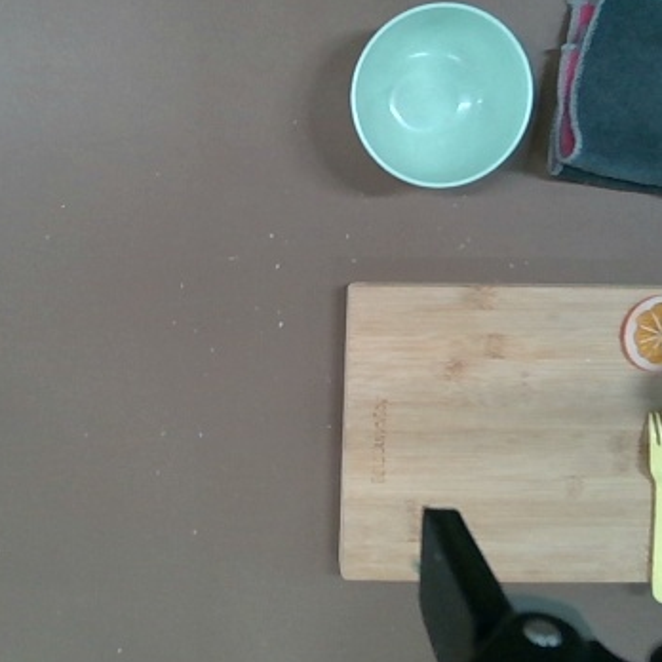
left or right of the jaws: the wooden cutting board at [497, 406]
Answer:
right
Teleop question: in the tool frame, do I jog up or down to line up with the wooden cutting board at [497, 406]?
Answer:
down
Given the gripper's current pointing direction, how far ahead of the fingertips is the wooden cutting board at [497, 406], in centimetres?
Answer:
38.2 centimetres
